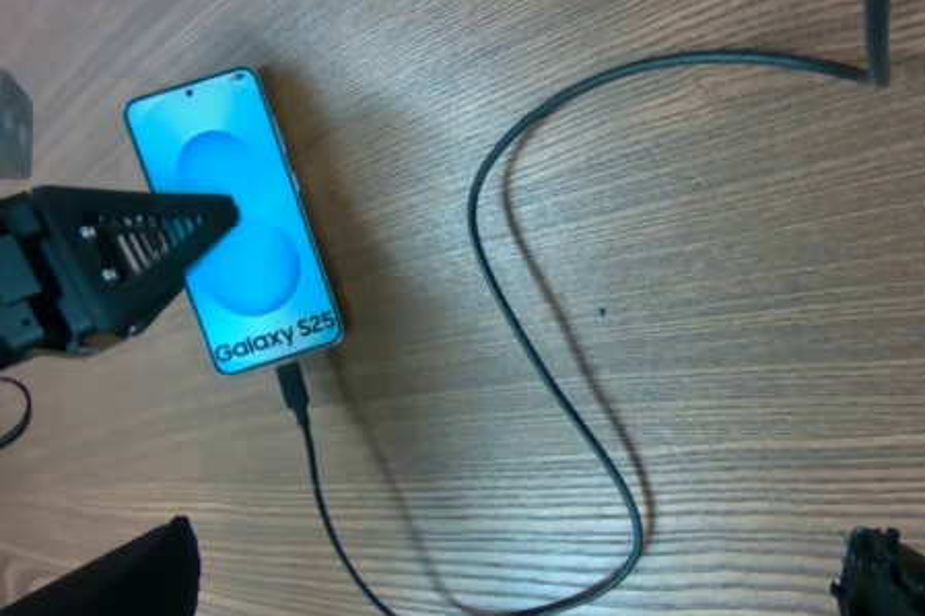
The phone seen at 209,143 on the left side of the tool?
Yes.

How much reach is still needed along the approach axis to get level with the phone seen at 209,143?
The gripper's remaining advance to be level with the phone seen at 209,143 is 26.0 centimeters.

